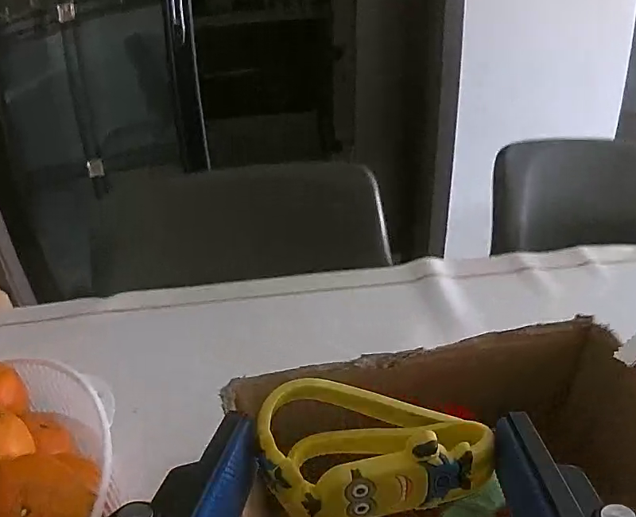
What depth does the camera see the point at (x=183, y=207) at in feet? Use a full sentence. The z-distance from the camera to the point at (x=183, y=207) is 2 feet.
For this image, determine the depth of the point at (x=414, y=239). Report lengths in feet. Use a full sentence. Seen from the camera, the point at (x=414, y=239) lies at a depth of 6 feet.
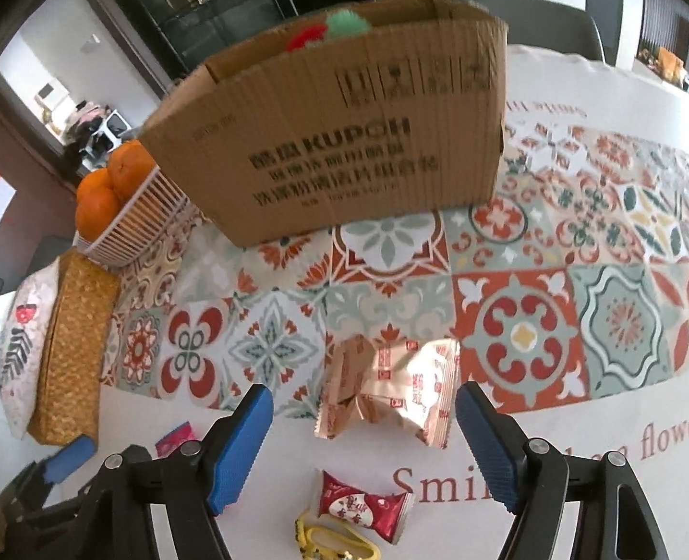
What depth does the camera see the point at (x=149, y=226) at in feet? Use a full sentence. The z-distance from the camera to the point at (x=149, y=226) is 1 foot.
